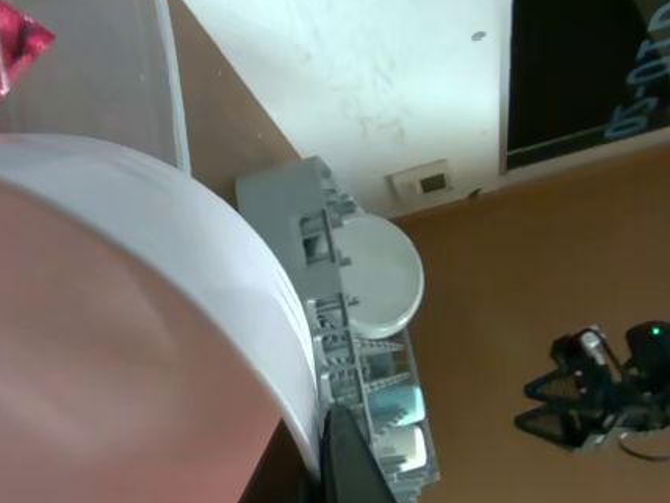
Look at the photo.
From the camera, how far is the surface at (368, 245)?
~28.5 inches
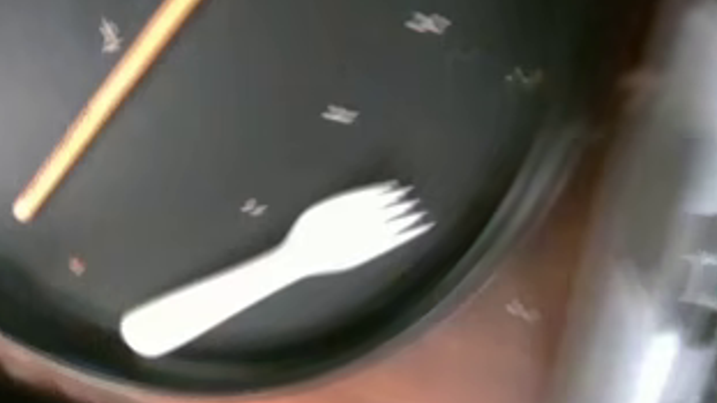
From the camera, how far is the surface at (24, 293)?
~14.2 inches
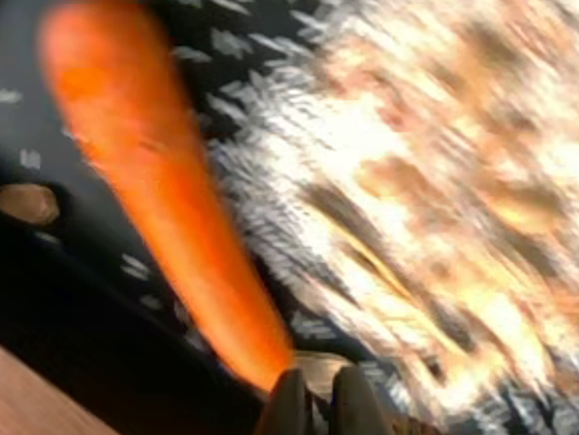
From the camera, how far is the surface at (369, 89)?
~7.4 inches
